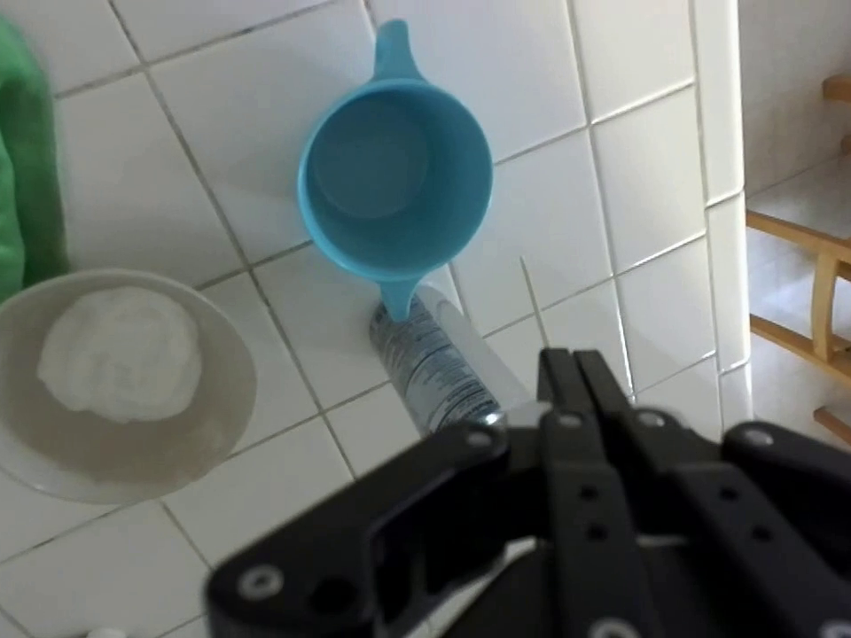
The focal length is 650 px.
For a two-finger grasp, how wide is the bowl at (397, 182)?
~10.2 cm
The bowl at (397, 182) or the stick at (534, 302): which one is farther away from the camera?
the stick
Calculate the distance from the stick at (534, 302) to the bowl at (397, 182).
~13.1 cm
